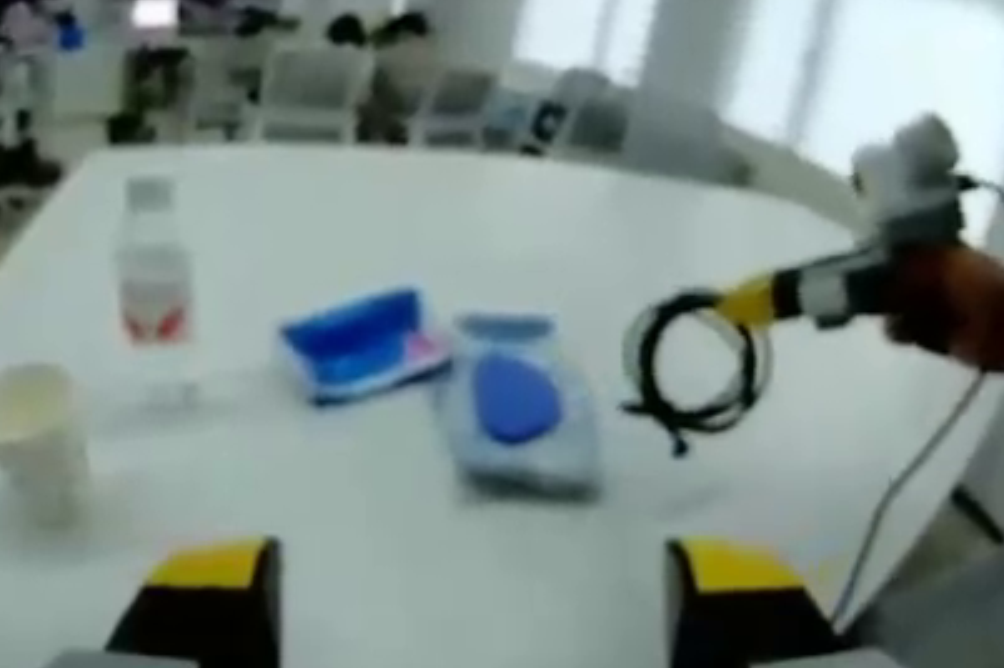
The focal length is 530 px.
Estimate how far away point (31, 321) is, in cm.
38.7
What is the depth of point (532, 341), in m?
0.514
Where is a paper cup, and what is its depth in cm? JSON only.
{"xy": [28, 404], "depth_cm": 22.7}
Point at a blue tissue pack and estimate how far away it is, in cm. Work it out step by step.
Pixel: (361, 349)
Endpoints: (352, 304), (382, 392)
Size in the image = sqrt((382 - 352)^2 + (392 - 304)^2) = 93 px
True size: about 7.7 cm
Distance = focal length * true size / size in the image = 530 * 7.7 / 93 = 43.9 cm
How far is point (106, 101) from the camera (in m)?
3.586
